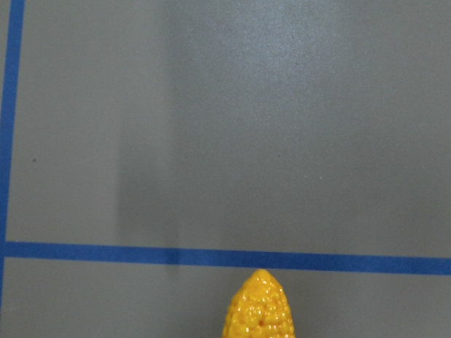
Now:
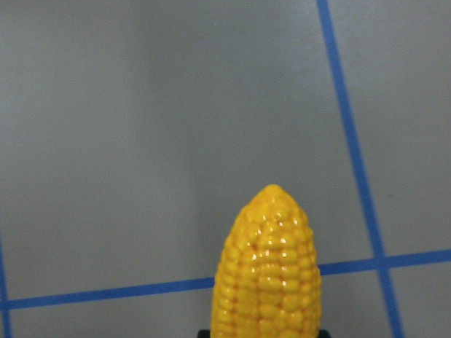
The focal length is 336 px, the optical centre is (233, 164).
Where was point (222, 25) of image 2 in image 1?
out of view
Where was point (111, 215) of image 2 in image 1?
out of view
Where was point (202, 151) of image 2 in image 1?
out of view
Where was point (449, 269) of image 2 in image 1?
[94, 266]
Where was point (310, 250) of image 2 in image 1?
moved
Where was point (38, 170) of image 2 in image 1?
out of view
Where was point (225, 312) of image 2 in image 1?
moved
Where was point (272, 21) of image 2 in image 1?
out of view
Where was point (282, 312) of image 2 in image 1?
out of view
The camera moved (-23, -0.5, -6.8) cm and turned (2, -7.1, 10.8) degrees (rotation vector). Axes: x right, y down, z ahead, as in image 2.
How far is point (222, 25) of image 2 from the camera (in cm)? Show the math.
Same point in image 1: out of view, so can't triangulate
Depth ≈ 34.1 cm
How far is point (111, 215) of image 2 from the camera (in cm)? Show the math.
Same point in image 1: out of view, so can't triangulate
Depth ≈ 34.9 cm
